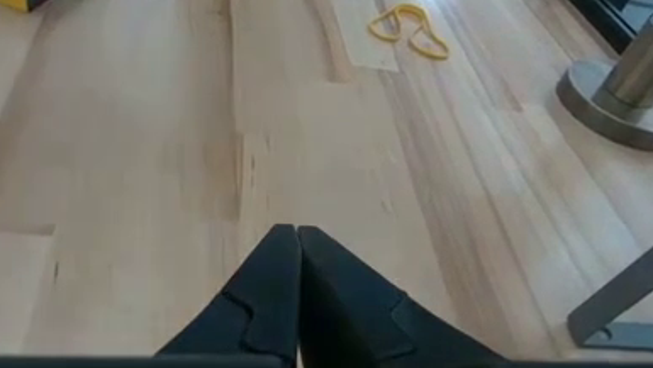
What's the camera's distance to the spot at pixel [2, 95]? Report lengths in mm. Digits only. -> 298
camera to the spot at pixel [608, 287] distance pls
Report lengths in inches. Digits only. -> 11.3
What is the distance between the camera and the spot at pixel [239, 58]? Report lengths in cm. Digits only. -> 39.2
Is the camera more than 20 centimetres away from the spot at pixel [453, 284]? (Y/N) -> Y
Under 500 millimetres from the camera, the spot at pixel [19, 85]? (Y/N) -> Y
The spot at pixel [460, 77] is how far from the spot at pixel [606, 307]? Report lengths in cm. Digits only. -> 22.9
